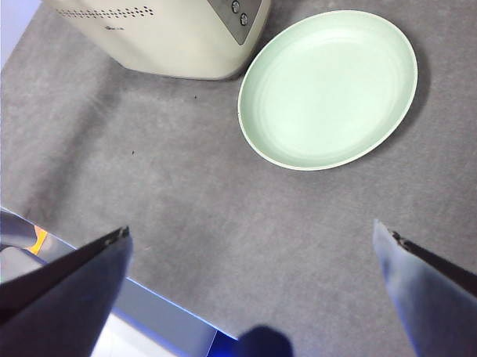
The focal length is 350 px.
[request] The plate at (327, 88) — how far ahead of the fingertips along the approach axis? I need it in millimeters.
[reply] 281 millimeters
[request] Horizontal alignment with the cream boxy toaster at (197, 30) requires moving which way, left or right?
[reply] left
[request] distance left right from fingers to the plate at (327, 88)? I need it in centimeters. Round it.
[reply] right by 8 centimeters
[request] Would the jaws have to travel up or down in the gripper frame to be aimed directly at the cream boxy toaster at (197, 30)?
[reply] up
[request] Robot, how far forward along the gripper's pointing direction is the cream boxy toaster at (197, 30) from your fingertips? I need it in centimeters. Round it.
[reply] 30 centimeters
